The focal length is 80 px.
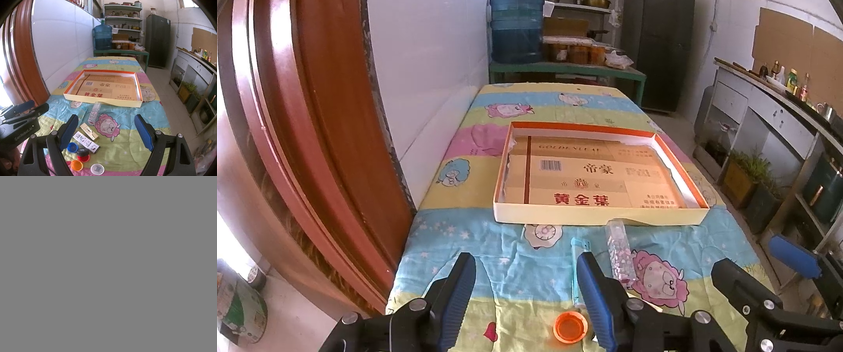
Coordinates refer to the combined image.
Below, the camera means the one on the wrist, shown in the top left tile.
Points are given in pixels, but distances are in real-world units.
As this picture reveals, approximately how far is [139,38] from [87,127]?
2402 mm

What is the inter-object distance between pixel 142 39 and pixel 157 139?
2.35m

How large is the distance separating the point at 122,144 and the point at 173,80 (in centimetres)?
166.0

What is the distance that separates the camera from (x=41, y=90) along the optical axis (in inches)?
11.55

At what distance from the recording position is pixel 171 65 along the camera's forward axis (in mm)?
1689

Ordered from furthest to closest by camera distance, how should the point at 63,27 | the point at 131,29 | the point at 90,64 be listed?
1. the point at 131,29
2. the point at 90,64
3. the point at 63,27

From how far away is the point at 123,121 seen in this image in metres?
0.24

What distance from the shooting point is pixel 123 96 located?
32.8cm

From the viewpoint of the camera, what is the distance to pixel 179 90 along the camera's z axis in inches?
39.42

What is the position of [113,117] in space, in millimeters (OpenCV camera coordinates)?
(21, 79, 256)

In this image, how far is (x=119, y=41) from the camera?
1034 millimetres

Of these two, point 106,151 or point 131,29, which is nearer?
point 106,151

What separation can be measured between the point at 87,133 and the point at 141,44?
91.27 inches

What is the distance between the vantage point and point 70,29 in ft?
1.44

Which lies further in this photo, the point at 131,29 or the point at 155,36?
the point at 131,29

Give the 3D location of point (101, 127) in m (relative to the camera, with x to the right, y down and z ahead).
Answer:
(-0.016, 0.102, 0.230)

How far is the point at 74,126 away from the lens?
0.310 feet
